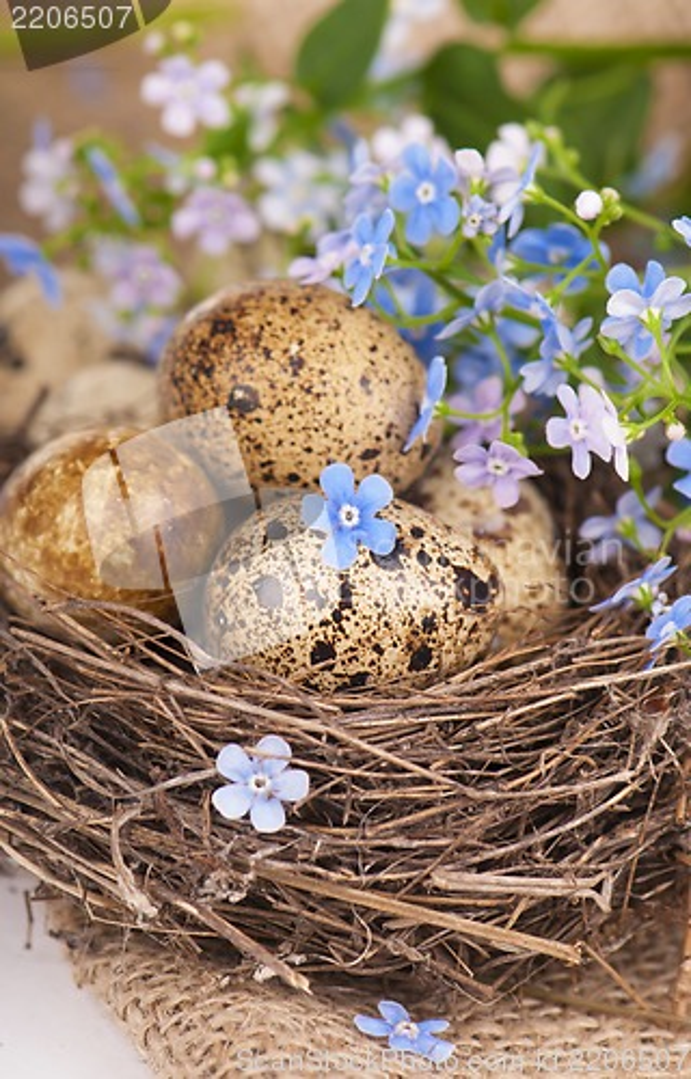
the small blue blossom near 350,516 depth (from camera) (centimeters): 23
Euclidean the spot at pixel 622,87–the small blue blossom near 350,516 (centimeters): 14
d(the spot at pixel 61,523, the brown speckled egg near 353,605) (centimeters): 4
